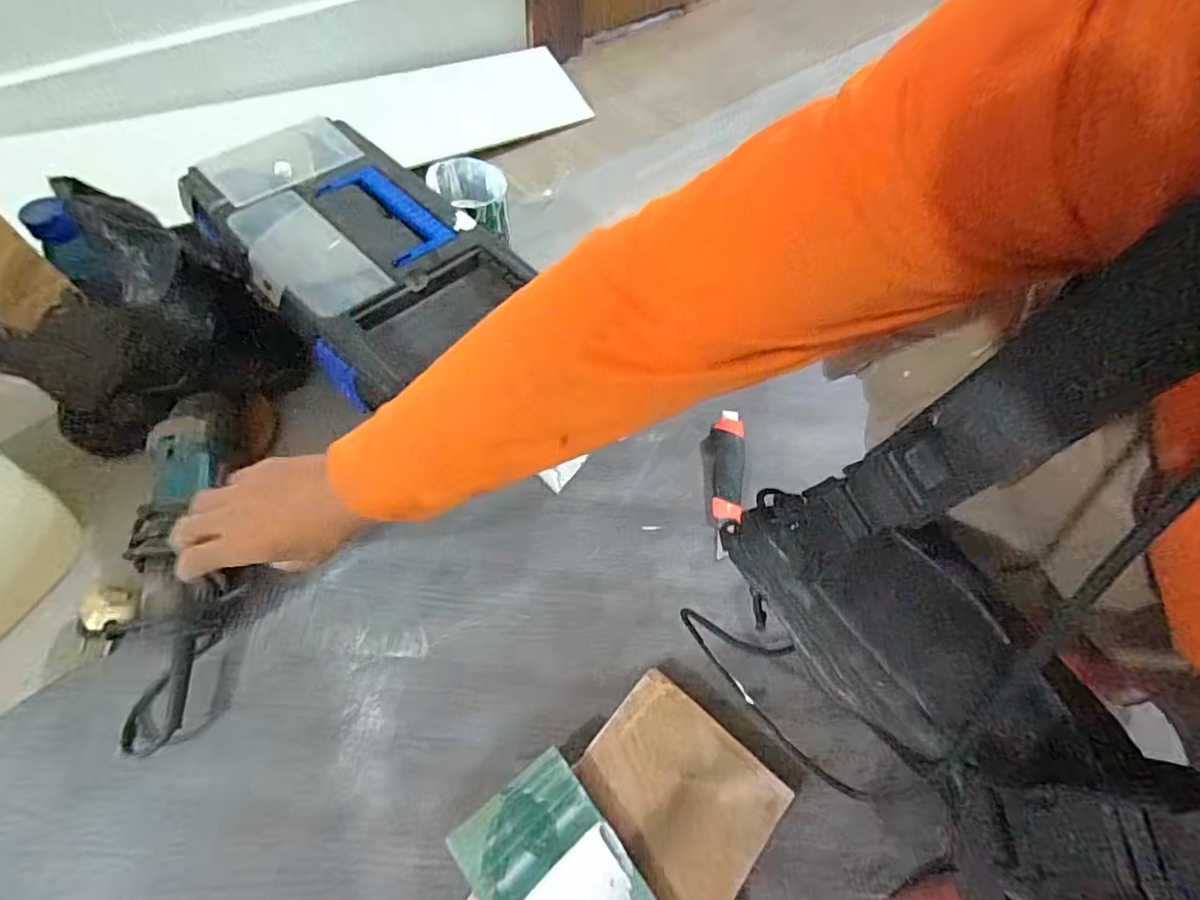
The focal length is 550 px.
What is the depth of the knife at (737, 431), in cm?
61.3
